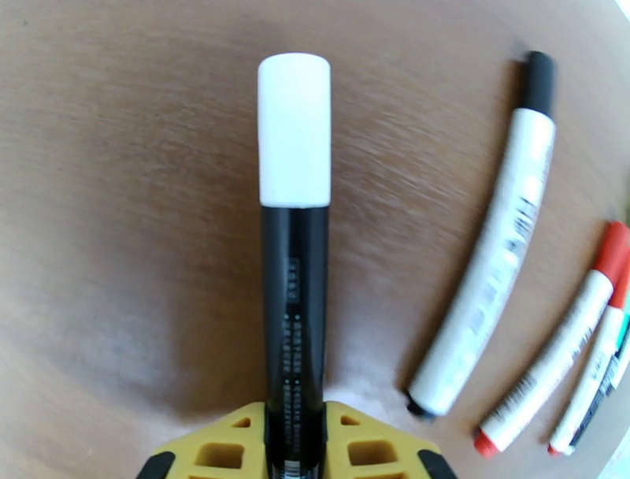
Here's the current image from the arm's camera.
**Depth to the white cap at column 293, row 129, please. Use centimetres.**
6.0 centimetres

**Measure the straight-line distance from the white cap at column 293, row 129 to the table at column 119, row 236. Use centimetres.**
5.6 centimetres

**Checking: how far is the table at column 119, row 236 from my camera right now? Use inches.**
3.2 inches

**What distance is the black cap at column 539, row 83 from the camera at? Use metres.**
0.083 metres

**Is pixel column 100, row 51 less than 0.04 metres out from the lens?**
No

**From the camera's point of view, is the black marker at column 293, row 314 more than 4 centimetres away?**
Yes

